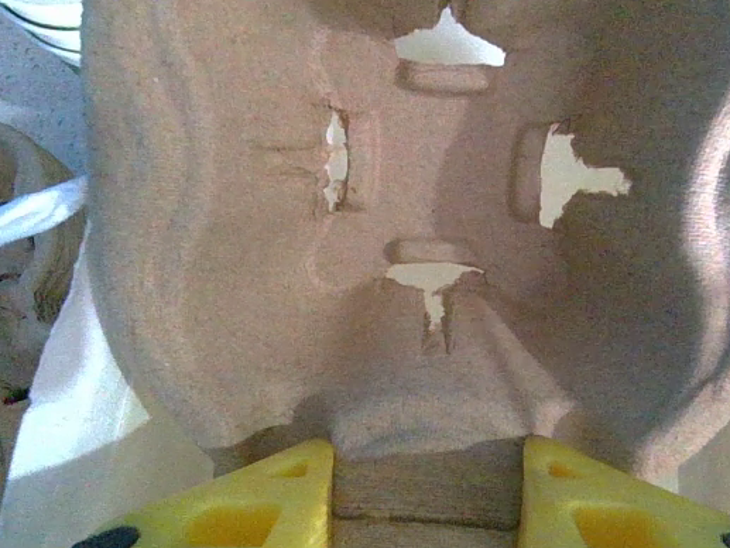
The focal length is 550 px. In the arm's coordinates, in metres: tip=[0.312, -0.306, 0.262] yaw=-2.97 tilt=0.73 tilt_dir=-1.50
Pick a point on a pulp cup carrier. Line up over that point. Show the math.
Pulp cup carrier: pixel (446, 188)
Where the gripper would land: (425, 473)
Gap right in the image ≈ 0.005 m
Gap up in the image ≈ 0.059 m
Image right, in the arm's axes = (cos(yaw), sin(yaw)) = (cos(-2.97), sin(-2.97)) = (-0.985, -0.171)
Image up, in the arm's axes = (-sin(yaw), cos(yaw)) = (0.171, -0.985)
Move = gap right × image right + gap up × image up = 0.005 × (-0.985, -0.171) + 0.059 × (0.171, -0.985) = (0.005, -0.059) m
Target = tip + move = (0.312, -0.306) + (0.005, -0.059) = (0.317, -0.365) m
Length of the move = √(0.005² + (-0.059)²) = 0.059 m
Lined up before the move (within 0.02 m)? 0.059 ≥ 0.02, so no
